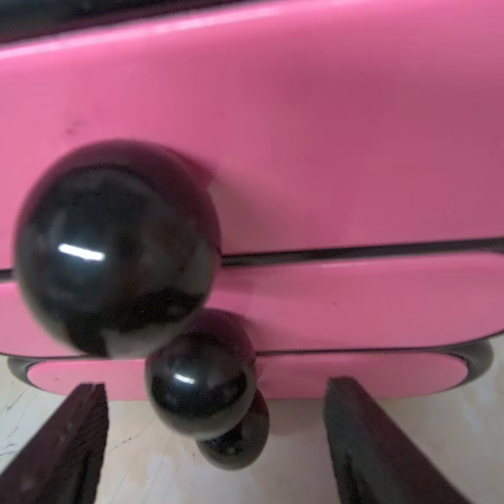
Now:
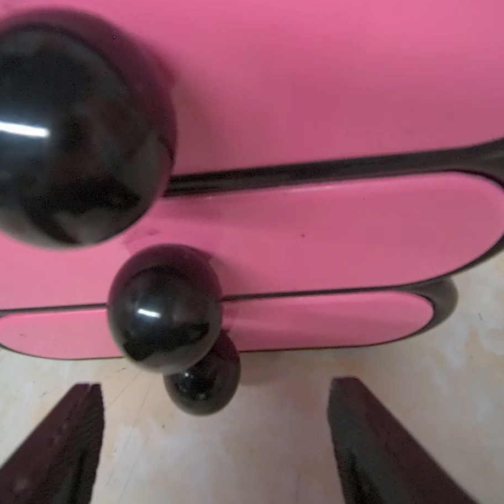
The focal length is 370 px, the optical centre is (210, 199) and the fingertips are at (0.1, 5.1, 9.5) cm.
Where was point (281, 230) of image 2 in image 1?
[314, 298]
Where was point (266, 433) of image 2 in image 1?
[295, 465]
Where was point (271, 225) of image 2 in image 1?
[303, 294]
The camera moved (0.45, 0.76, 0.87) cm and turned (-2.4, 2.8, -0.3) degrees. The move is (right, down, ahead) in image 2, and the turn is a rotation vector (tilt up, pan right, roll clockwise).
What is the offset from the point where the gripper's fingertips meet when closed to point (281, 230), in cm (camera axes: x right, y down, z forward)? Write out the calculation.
Match in image 1: (314, 298)
Lens distortion: small, but non-square pixels can throw off triangulation
Estimated depth ~ 8.6 cm
Right of the camera = (x - centre x) * depth / focal length = (281 - 210) * 8.6 / 370 = 1.7 cm
Down from the camera = (y - centre y) * depth / focal length = (230 - 199) * 8.6 / 370 = 0.7 cm
Offset = (right, down, depth) - fingertips = (1.7, 0.7, 8.6) - (0.1, 5.1, 9.5) = (1.6, -4.4, -0.9) cm
Between the fingers? no
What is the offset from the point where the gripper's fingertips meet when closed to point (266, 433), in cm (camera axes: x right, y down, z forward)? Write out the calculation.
Match in image 1: (295, 465)
Lens distortion: small
With the camera's turn undone = (295, 465) rotated by (2.4, -2.8, 0.3) degrees = (273, 440)
Parallax in x = 273 - 266 = 7 px, too small to triangulate
Estimated depth ~ 16.2 cm
Right of the camera ~ 2.4 cm
Down from the camera ~ 9.6 cm
Offset = (right, down, depth) - fingertips = (2.4, 9.6, 16.2) - (0.1, 5.1, 9.5) = (2.3, 4.5, 6.7) cm
Between the fingers? no
